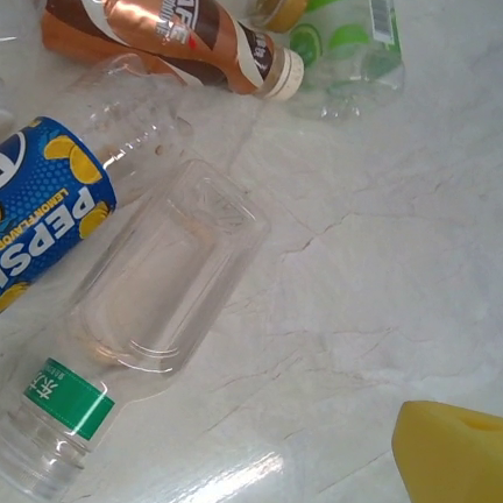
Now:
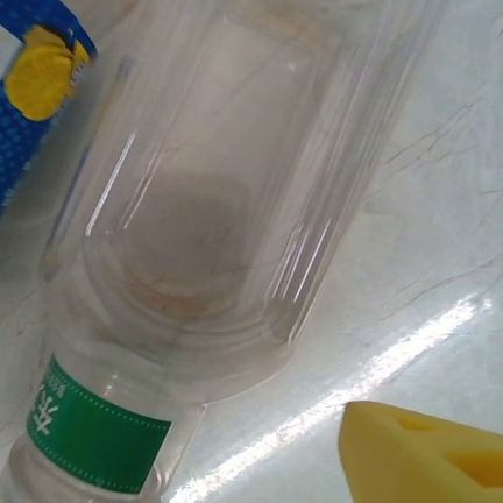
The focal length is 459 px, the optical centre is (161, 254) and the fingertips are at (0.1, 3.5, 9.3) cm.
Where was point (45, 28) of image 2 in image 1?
[104, 203]
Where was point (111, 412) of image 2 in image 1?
[92, 392]
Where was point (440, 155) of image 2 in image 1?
[250, 311]
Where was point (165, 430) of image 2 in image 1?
[111, 407]
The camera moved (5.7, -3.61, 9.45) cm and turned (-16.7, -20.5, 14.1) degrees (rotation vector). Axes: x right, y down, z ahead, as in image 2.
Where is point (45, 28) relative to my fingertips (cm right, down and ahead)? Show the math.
Same point in image 1: (104, 203)
Lens distortion: small
With the camera's turn undone = (104, 203) rotated by (16.7, 20.5, -14.1) degrees = (242, 53)
Shift in x = 242 - 45 = 197 px
Pixels from centre = 242 - 161 = 81 px
Depth = (focal length · move right - pixels from centre · move ahead) / shift = (459 · 5.7 - 81 · 9.45) / 197 = (2616.3 - 765.45) / 197 = 1850.85 / 197 = 9.4 cm
Right of the camera = (x - centre x) · depth / focal length = (45 - 161) · 9.4 / 459 = -2.4 cm
Down from the camera = (y - centre y) · depth / focal length = (28 - 254) · 9.4 / 459 = -4.6 cm
From the fingertips = (right, down, depth) - fingertips = (-2.4, -4.6, 9.4) - (0.1, 3.5, 9.3) = (-2.5, -8.1, 0.1) cm
Between the fingers? no
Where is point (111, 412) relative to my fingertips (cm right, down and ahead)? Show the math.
Same point in image 1: (92, 392)
Lens distortion: small
With the camera's turn undone = (92, 392) rotated by (16.7, 20.5, -14.1) degrees = (276, 248)
Shift in x = 276 - 111 = 165 px
Pixels from centre = 276 - 161 = 115 px
Depth = (focal length · move right - pixels from centre · move ahead) / shift = (459 · 5.7 - 115 · 9.45) / 165 = (2616.3 - 1086.75) / 165 = 1529.55 / 165 = 9.3 cm
Right of the camera = (x - centre x) · depth / focal length = (111 - 161) · 9.3 / 459 = -1.0 cm
Down from the camera = (y - centre y) · depth / focal length = (412 - 254) · 9.3 / 459 = 3.2 cm
From the fingertips = (right, down, depth) - fingertips = (-1.0, 3.2, 9.3) - (0.1, 3.5, 9.3) = (-1.1, -0.3, 0.0) cm
Between the fingers? yes
